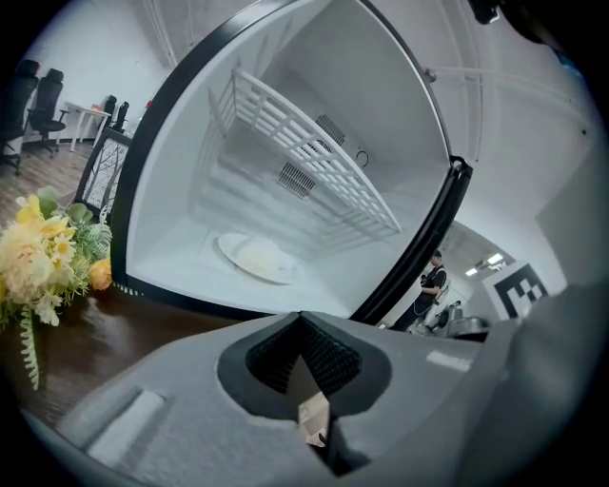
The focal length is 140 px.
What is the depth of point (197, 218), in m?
0.249
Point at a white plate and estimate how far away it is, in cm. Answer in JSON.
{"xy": [229, 243], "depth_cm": 22.3}
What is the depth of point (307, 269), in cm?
37.6
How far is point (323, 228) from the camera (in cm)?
41.2
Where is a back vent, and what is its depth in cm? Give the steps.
Location: (292, 178)
Endpoints: (281, 171), (310, 191)
Span in pixels = sqrt((310 - 281)^2 + (191 - 171)^2) = 35 px
Physical span ≈ 8.3 cm
Depth = focal length * physical span / span in pixels = 140 * 8.3 / 35 = 33.2 cm
